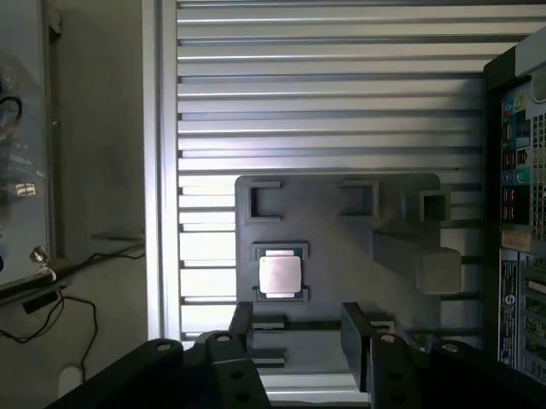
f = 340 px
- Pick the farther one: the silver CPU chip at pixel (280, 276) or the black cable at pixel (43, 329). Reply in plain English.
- I'd go with the black cable.
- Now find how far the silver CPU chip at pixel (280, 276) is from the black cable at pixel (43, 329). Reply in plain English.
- That's roughly 126.6 cm.
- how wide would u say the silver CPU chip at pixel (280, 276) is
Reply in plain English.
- About 4.2 cm, judging by the image.
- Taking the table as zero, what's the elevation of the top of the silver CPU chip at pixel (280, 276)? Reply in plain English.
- Its top is 1.9 cm up.
